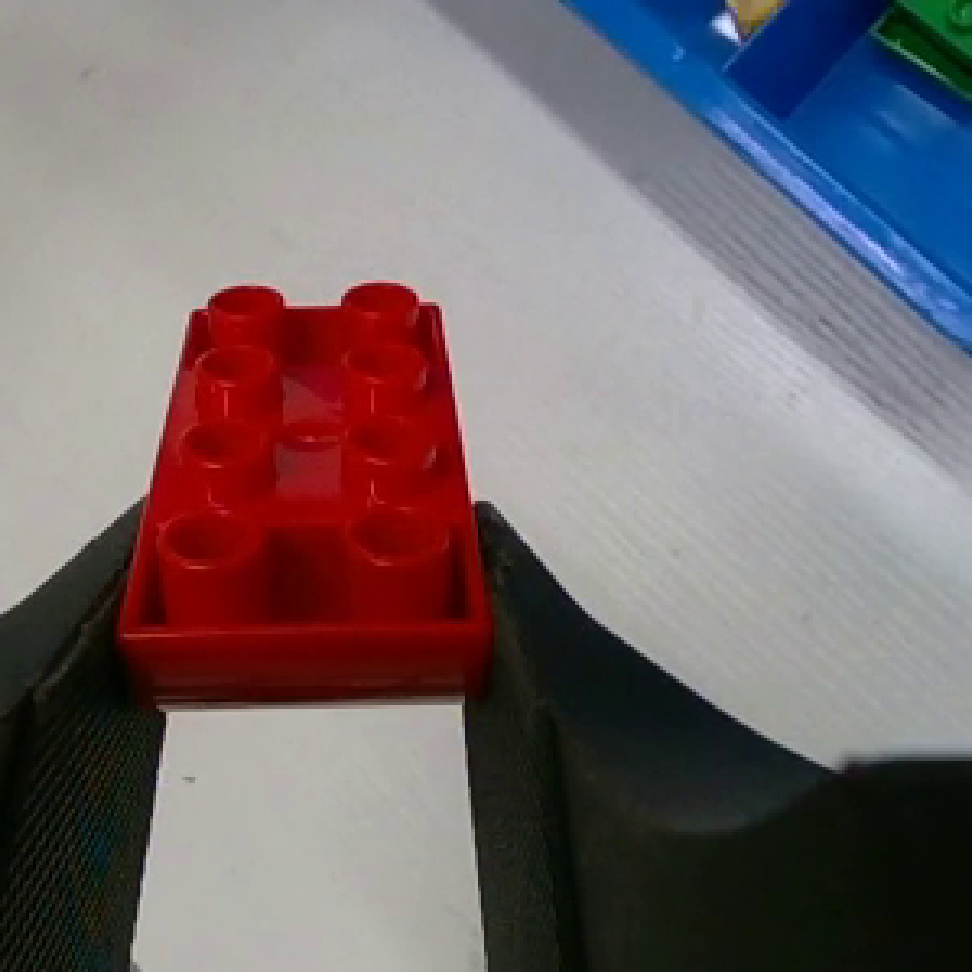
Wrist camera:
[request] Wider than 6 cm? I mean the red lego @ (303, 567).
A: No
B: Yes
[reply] A
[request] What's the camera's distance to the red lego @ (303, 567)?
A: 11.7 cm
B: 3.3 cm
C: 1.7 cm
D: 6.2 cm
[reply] A
